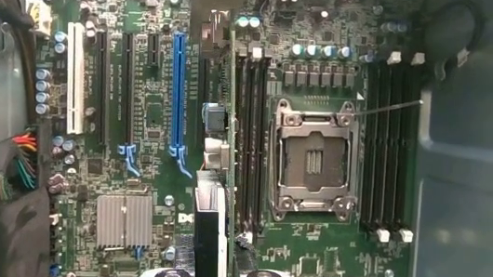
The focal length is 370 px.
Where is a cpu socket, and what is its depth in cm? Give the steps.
Position in the image: (313, 147)
Edge pixels: (313, 211), (314, 111)
Apparent span = √((314 − 313)² + (211 − 111)²) = 100 px
Physical span ≈ 8.4 cm
Depth = focal length × physical span ÷ apparent span = 370 × 8.4 ÷ 100 = 31.1 cm
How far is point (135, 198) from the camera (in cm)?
30.1
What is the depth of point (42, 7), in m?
0.274
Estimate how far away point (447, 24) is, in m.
0.281
